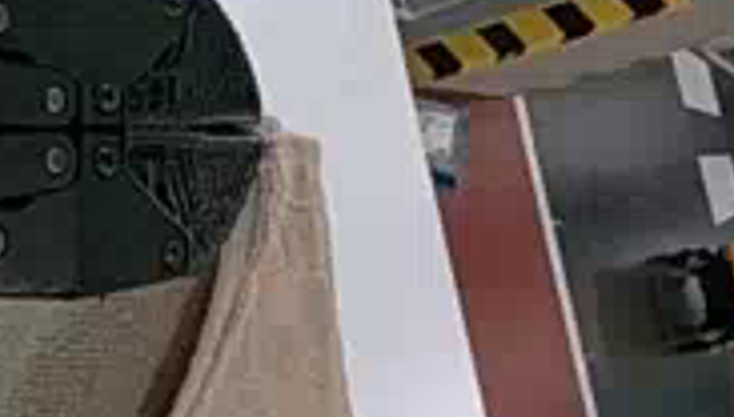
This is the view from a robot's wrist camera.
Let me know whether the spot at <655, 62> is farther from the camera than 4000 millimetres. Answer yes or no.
Yes
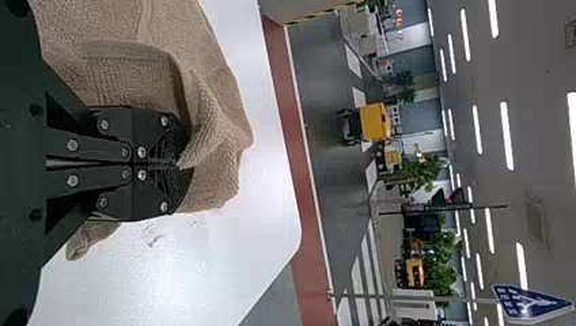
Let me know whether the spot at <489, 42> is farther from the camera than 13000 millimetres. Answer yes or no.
No
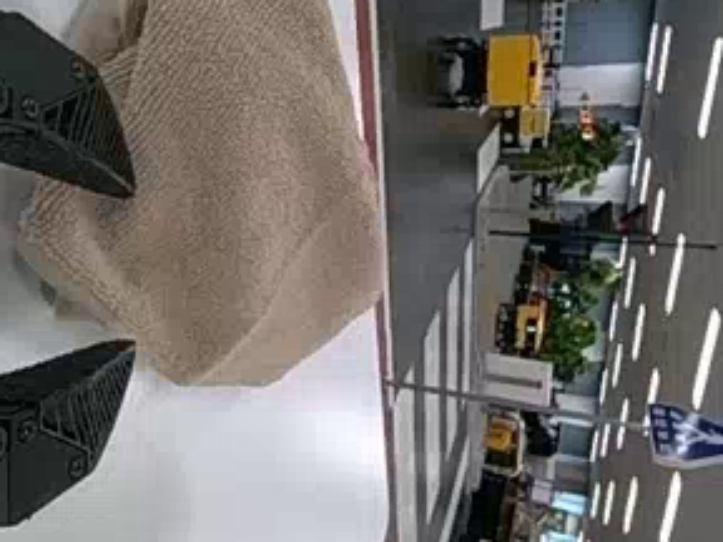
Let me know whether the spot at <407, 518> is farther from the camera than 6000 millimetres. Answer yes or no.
No
